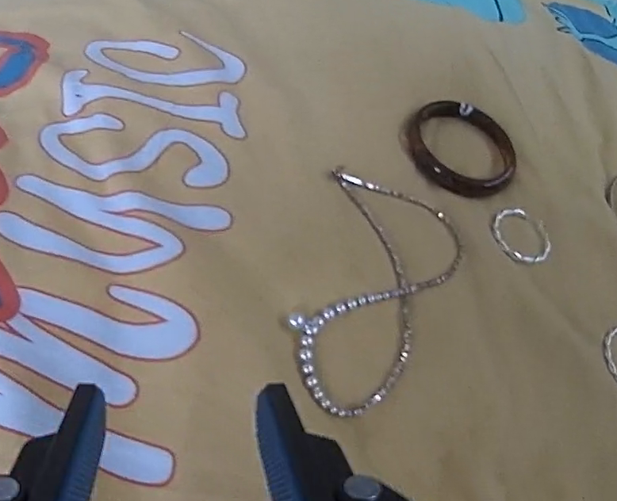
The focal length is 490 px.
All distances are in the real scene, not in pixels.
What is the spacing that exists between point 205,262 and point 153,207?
1.63 inches

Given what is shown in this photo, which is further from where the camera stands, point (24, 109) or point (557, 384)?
point (24, 109)

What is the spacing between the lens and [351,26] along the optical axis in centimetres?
35.8

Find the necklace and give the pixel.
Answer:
[364, 299]

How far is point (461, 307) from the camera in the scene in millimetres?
231

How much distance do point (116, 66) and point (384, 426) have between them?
270mm

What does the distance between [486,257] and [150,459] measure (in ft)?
0.64

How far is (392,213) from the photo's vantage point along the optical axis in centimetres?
25.7

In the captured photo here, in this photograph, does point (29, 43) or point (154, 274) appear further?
point (29, 43)

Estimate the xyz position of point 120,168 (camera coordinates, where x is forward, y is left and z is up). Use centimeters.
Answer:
(24.1, 9.7, 4.4)

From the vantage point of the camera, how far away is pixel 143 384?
0.587 ft

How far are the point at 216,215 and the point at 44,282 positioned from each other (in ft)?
0.29

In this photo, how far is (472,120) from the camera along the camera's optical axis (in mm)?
314

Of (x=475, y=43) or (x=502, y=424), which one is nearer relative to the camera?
(x=502, y=424)

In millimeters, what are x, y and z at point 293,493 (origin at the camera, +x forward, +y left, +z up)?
(81, 1, -44)

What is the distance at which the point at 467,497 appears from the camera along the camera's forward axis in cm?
17.8

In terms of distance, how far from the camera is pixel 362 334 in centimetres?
21.1

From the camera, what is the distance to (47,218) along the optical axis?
0.706 ft
